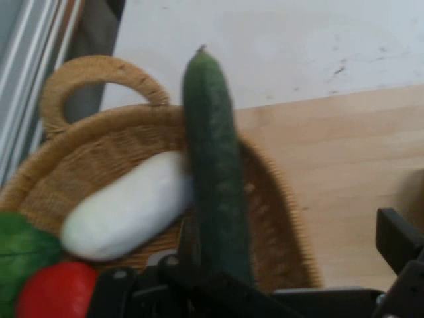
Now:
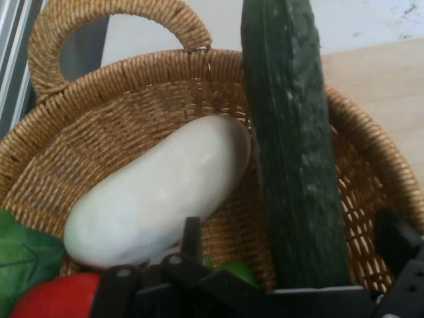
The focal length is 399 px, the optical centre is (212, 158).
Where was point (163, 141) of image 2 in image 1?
[134, 169]
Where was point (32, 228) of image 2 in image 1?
[39, 228]
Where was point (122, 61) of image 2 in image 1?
[106, 111]
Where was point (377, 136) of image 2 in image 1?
[274, 172]
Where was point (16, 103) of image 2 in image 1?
[35, 128]
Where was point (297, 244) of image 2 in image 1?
[212, 244]
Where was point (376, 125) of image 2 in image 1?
[274, 164]
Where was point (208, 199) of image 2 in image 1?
[163, 211]
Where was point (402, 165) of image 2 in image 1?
[286, 192]
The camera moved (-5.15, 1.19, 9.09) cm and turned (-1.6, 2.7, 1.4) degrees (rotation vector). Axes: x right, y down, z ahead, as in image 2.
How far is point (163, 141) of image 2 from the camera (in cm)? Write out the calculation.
Match in image 1: (134, 169)
Lens distortion: small
Corrected for the turn = (134, 169) rotated by (1.6, -2.7, -1.4) degrees = (114, 160)
Parallax in x = 114 − 163 = -49 px
Pixels from centre = 114 − 212 = -98 px
Depth = (focal length × move right − pixels from centre × move ahead) ÷ parallax = (399 × (-5.15) − (-98) × 9.09) ÷ (-49) = (-2054.85 − (-890.82)) ÷ (-49) = -1164.03 ÷ (-49) = 23.8 cm
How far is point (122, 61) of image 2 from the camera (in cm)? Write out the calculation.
Match in image 1: (106, 111)
Lens distortion: small
Corrected for the turn = (106, 111) rotated by (1.6, -2.7, -1.4) degrees = (84, 102)
Parallax in y = 102 − 61 = 41 px
Pixels from centre = 102 − 158 = -56 px
Depth = (focal length × move down − pixels from centre × move ahead) ÷ parallax = (399 × 1.19 − (-56) × 9.09) ÷ 41 = (474.81 − (-509.04)) ÷ 41 = 983.85 ÷ 41 = 24.0 cm
